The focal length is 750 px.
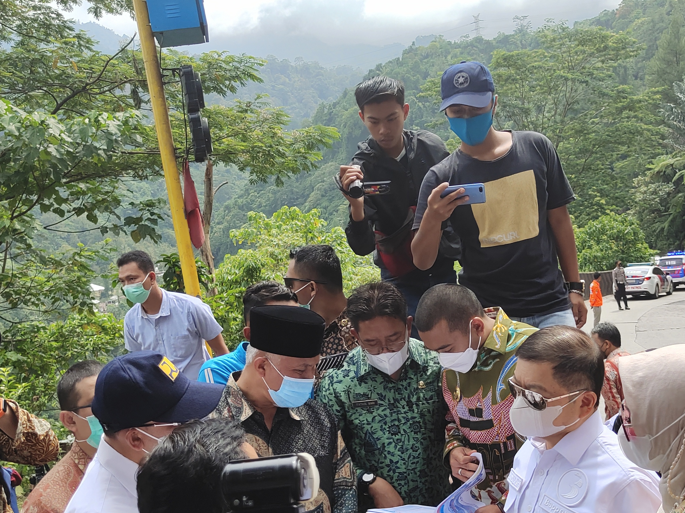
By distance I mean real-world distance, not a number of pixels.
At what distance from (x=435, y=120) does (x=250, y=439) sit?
4650 cm

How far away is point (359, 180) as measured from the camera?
4027mm

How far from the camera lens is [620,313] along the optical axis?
2226 cm

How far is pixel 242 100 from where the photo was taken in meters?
13.3

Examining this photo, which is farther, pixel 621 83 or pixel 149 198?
pixel 621 83

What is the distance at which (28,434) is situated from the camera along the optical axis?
12.2ft

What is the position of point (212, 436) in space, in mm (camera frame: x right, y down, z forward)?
(-304, 427, 1777)

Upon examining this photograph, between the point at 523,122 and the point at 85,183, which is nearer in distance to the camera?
the point at 85,183

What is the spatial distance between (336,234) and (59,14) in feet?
16.8

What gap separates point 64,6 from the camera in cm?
1147

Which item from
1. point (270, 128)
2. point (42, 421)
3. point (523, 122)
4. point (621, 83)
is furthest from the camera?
point (621, 83)

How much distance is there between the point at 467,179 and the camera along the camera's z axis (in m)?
3.85

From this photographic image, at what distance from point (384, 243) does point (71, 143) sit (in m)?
4.85

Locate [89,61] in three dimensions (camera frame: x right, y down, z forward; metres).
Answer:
(-3.69, -2.84, 11.69)

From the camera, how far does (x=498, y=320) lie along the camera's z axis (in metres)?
3.19

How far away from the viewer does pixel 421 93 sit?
2841 centimetres

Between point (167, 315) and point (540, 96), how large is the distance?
3848 cm

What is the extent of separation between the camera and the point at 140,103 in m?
11.1

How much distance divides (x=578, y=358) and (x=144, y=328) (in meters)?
3.63

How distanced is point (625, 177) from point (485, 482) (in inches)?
1751

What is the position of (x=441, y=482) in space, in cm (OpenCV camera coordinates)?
(43, 99, 317)

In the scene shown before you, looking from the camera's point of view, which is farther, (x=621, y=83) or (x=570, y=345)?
(x=621, y=83)

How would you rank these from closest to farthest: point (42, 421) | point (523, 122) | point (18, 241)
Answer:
point (42, 421) < point (18, 241) < point (523, 122)
